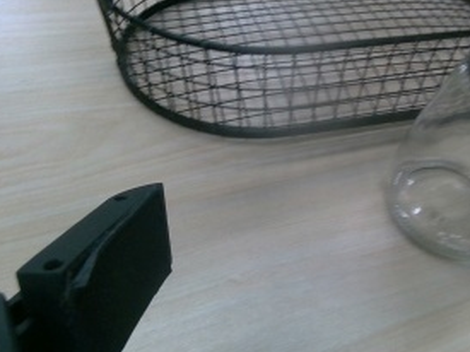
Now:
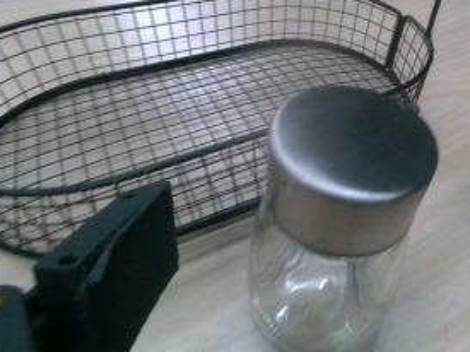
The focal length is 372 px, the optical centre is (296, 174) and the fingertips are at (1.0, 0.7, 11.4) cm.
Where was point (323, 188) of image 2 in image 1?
out of view
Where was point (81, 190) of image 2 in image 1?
[262, 53]
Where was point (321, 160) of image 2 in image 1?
out of view
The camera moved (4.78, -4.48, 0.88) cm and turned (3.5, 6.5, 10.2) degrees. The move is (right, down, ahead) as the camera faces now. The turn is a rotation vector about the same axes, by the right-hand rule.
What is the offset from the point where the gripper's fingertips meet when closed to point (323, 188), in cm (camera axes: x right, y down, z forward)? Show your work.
Same point in image 1: out of view, so can't triangulate
Estimated depth ≈ 9.6 cm
Right of the camera = (x - centre x) × depth / focal length = (323 - 296) × 9.6 / 372 = 0.7 cm
Down from the camera = (y - centre y) × depth / focal length = (188 - 174) × 9.6 / 372 = 0.4 cm
From the fingertips = (right, down, depth) - fingertips = (0.7, 0.4, 9.6) - (1.0, 0.7, 11.4) = (-0.3, -0.3, -1.8) cm
Would the fingertips close on that exact spot? yes
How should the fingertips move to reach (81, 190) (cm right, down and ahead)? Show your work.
Same point in image 1: (262, 53)
Lens distortion: small
With the camera's turn undone = (262, 53) rotated by (-3.5, -6.5, -10.2) degrees = (201, 87)
Disparity in x = 201 - 81 = 120 px
Pixels from centre = 201 - 296 = -95 px
Depth = (focal length × move right - pixels from centre × move ahead) / disparity = (372 × 4.78 - (-95) × 0.88) / 120 = (1778.16 - (-83.6)) / 120 = 1861.76 / 120 = 15.5 cm
Right of the camera = (x - centre x) × depth / focal length = (81 - 296) × 15.5 / 372 = -9.0 cm
Down from the camera = (y - centre y) × depth / focal length = (190 - 174) × 15.5 / 372 = 0.7 cm
From the fingertips = (right, down, depth) - fingertips = (-9.0, 0.7, 15.5) - (1.0, 0.7, 11.4) = (-10.0, 0.0, 4.1) cm
Would the fingertips close on that exact spot? no
